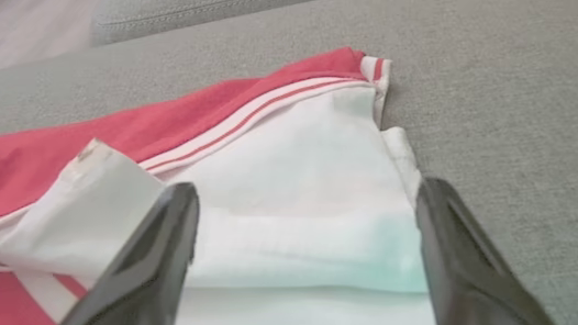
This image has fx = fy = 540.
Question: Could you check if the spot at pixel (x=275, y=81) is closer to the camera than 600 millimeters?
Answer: yes

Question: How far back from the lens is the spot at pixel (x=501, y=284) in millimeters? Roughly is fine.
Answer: Around 79 millimeters.

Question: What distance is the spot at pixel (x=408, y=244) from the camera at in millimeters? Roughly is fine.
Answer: Roughly 159 millimeters from the viewpoint.

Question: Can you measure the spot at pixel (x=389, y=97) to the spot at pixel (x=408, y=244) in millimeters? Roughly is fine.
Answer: approx 104 millimeters

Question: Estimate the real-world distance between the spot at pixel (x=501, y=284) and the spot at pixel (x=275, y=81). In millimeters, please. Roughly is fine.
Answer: It's about 168 millimeters.

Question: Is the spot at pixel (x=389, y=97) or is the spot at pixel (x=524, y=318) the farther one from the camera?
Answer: The spot at pixel (x=389, y=97) is further away.

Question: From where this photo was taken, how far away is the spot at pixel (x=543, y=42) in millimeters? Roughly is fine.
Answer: Depth: 260 millimeters.

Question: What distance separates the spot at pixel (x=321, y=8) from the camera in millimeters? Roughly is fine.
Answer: 364 millimeters, roughly.

